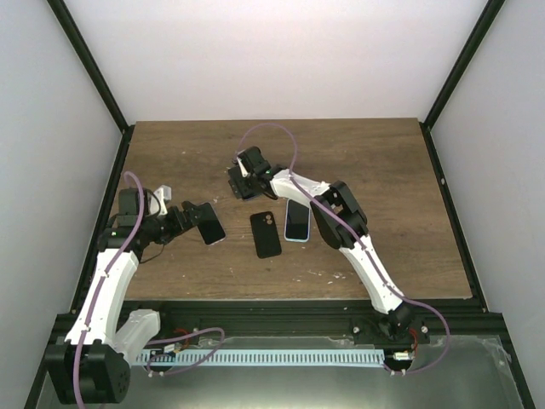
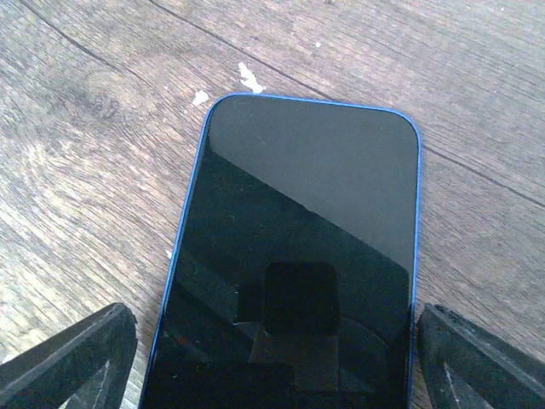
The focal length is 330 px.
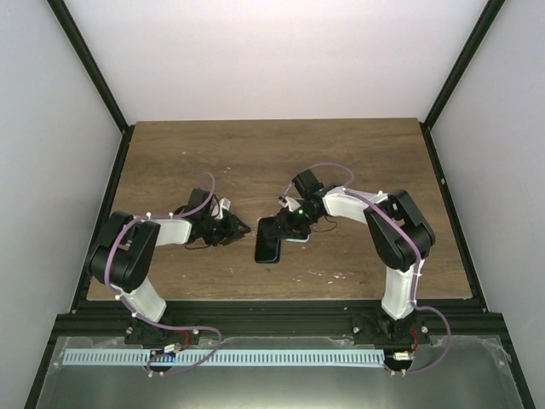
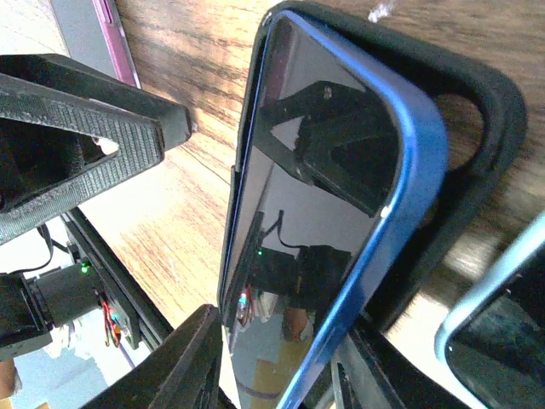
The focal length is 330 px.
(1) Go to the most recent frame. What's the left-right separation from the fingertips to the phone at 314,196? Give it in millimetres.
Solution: Around 8 millimeters to the right.
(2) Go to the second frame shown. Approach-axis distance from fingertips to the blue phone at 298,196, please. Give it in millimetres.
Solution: 23 millimeters ahead.
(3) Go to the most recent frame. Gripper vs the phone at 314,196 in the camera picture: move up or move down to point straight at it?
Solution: Direction: up.
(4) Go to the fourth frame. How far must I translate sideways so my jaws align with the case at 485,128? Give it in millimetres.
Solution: 44 millimeters to the right, more or less.
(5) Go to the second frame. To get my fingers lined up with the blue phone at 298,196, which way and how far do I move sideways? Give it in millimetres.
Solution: About 7 millimeters to the right.
